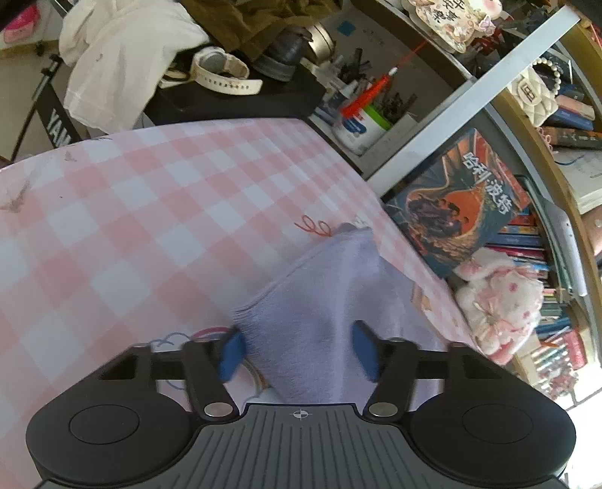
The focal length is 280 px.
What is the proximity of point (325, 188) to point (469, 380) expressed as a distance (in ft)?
1.060

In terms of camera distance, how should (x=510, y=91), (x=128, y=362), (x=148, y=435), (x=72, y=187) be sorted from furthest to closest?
(x=510, y=91)
(x=72, y=187)
(x=128, y=362)
(x=148, y=435)

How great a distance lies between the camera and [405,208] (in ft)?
1.504

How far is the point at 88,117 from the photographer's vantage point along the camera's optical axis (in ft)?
0.782

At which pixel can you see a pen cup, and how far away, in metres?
(358, 128), 0.508 metres

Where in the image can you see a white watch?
[225,74]

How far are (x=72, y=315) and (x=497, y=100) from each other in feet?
2.160

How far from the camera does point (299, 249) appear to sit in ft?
0.826

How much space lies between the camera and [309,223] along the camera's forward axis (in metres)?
0.286

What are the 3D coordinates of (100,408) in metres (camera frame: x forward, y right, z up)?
(0.050, -0.051, -0.038)

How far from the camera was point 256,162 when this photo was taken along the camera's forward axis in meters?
0.286

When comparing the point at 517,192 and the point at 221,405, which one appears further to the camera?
the point at 517,192

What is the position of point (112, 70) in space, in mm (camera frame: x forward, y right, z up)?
(214, -221, 219)

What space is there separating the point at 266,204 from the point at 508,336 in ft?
1.671

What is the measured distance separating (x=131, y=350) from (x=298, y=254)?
178mm

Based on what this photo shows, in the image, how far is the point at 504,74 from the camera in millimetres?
301

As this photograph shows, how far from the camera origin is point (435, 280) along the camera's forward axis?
0.457m

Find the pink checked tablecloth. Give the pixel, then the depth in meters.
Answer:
(111, 226), 0.142 meters

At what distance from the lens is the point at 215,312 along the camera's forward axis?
6.36 inches

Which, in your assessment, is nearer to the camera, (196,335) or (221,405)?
(221,405)
